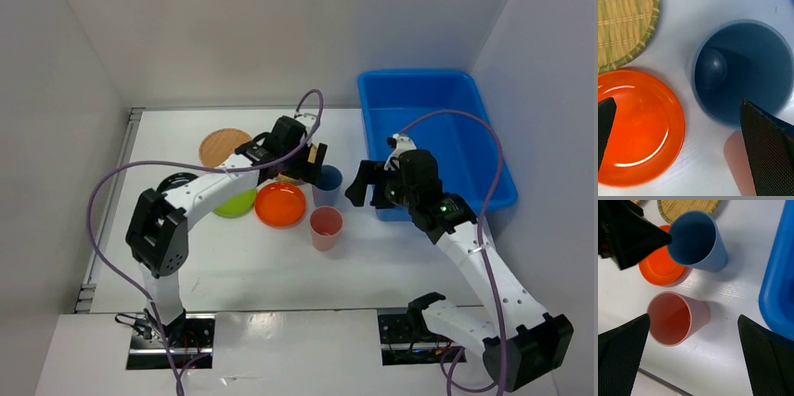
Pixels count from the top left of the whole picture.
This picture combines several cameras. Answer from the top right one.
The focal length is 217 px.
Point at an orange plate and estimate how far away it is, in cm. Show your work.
Pixel: (632, 128)
Opposite edges: (602, 74), (656, 177)
Apparent size = √((656 − 602)² + (177 − 74)²) = 116 px
Physical size ≈ 14.8 cm
Distance from the camera = focal length × physical size ÷ apparent size = 217 × 14.8 ÷ 116 = 27.7 cm
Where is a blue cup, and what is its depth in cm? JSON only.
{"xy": [745, 73], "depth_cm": 24.6}
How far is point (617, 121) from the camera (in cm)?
27.5
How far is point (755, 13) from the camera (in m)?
0.296
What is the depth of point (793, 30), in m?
0.306
